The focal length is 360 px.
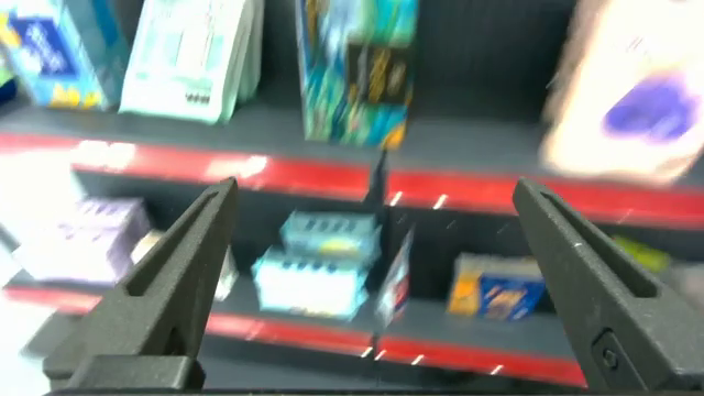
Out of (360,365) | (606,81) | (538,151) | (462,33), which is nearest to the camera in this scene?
(606,81)

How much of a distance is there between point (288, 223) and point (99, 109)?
0.407m

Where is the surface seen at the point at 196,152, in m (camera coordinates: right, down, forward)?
(-0.208, -0.068, 0.490)

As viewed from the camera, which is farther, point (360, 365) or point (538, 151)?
point (360, 365)

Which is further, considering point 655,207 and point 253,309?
point 253,309

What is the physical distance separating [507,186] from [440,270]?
0.440 metres

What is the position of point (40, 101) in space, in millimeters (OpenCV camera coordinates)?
(-525, -171, 612)

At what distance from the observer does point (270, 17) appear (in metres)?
0.642

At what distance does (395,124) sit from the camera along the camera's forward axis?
1.581 feet

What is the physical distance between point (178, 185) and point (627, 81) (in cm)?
87.1

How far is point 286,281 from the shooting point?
719 millimetres

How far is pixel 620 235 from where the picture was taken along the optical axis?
2.670 ft

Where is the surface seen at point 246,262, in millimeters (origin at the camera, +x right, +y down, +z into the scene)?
(-255, 147, 893)

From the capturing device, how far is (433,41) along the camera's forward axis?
0.649 meters

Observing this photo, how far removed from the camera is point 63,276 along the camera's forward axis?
84.8cm

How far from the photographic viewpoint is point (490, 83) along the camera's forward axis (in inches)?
26.15

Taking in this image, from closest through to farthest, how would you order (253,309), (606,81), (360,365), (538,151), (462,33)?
(606,81) → (538,151) → (462,33) → (253,309) → (360,365)

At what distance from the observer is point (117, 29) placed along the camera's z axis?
60.4 centimetres

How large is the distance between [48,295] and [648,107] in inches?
45.64

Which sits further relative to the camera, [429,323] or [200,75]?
[429,323]

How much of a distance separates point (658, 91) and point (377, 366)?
931 mm

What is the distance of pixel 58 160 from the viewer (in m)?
0.533

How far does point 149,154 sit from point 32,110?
275 mm
